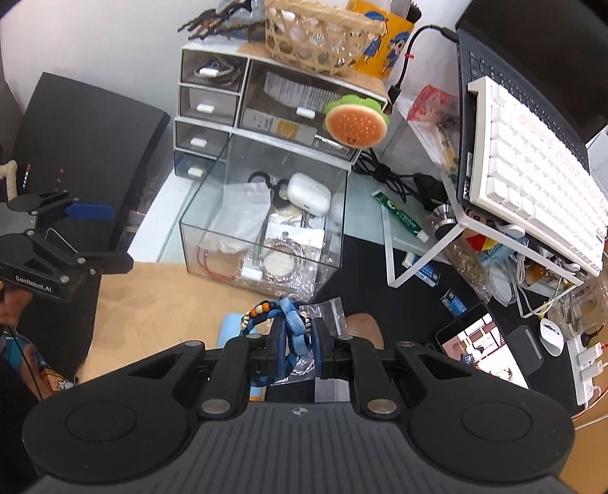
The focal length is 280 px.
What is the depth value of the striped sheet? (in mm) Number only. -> striped sheet not found
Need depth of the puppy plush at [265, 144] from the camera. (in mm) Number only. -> not in view
Which one is more in the foreground, point [287, 102] or the plastic bag at [239, 216]? -> point [287, 102]
In this picture, how far from the camera is the white keyboard? (in mm) Number only. -> 203
Point [216, 287] is how far from point [445, 184]? (in mm) Number only. -> 273
what is distance of the white earbud case to the camera
(in mm) Number only. -> 335
Can you estimate how far point [489, 78] is from point [297, 270]? (in mm) Number only. -> 277
